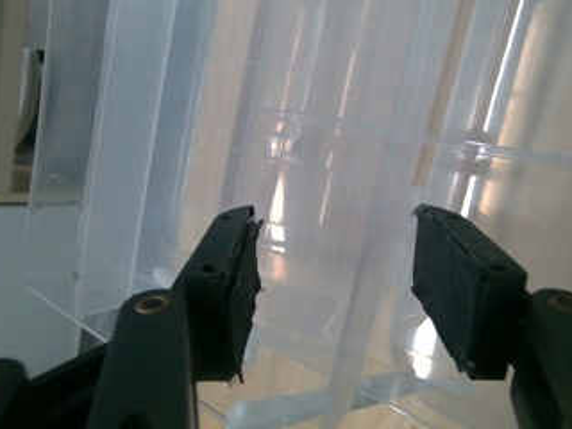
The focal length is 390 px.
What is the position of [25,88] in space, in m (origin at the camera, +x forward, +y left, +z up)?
(1.519, 1.005, 0.488)

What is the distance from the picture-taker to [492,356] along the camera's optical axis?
0.250 feet

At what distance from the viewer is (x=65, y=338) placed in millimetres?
1360

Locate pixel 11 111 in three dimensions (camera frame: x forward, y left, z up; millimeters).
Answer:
(1098, 766, 287)

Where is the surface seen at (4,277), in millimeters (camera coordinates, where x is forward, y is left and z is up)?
(1154, 824, -186)

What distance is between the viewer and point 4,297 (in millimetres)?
1166

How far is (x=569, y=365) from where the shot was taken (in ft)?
0.178

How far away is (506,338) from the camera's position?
0.075 metres

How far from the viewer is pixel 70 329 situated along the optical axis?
54.11 inches

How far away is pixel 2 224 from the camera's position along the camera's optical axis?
3.672 feet

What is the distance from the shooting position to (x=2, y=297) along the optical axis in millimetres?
1163

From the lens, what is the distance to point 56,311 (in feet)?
4.308
